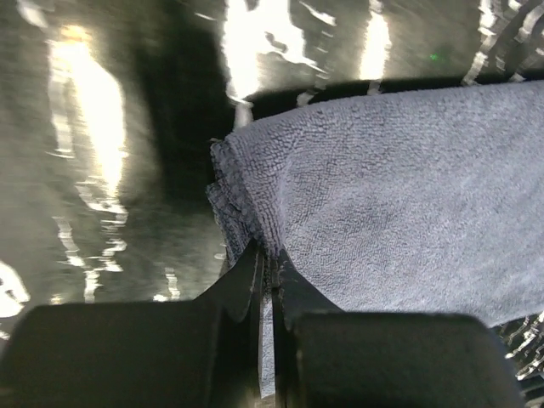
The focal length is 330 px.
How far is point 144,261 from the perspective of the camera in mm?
142

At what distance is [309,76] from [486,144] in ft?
0.298

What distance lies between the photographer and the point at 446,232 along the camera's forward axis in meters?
0.179

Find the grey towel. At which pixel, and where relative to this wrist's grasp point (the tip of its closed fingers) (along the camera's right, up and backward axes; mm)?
[399, 186], offset (58, 28, 2)

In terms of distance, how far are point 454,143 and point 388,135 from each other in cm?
3.6

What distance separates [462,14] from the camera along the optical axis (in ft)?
0.379

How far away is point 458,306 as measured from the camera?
0.223 metres

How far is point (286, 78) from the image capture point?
112mm

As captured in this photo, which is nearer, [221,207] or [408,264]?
[221,207]

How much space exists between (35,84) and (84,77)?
0.013m

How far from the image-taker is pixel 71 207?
0.119m

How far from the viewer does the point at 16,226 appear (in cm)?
11.7

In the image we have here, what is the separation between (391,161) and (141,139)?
0.316 feet

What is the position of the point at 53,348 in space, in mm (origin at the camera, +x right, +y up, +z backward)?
(-21, -14, -32)

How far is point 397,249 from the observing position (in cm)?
17.3

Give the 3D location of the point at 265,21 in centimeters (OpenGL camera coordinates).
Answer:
(-0.2, 5.7, -10.1)

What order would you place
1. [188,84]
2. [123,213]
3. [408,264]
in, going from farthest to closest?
[408,264]
[123,213]
[188,84]

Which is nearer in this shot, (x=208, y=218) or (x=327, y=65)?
(x=327, y=65)
